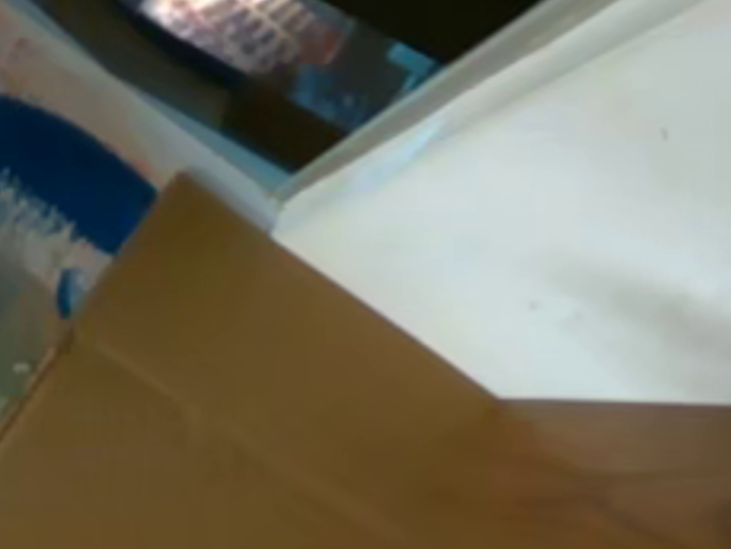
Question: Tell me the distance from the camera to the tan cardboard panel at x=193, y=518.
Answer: 118.1 cm

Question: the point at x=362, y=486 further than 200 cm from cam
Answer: no

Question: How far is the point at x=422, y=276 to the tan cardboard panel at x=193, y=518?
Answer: 39.6 cm

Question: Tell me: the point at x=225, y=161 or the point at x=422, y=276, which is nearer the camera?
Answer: the point at x=422, y=276

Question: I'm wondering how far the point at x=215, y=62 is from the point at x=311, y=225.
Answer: 24.1 cm

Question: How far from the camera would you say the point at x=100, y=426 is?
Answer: 116.2 cm

